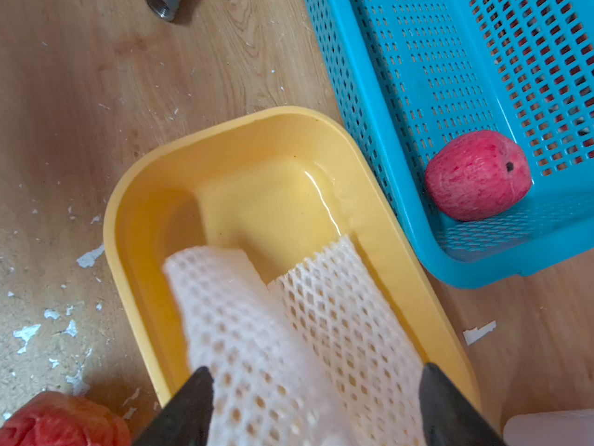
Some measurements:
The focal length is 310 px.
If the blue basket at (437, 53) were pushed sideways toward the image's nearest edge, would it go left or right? right
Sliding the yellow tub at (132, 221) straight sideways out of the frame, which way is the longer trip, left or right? right
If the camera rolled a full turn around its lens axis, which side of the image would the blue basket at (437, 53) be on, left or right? right
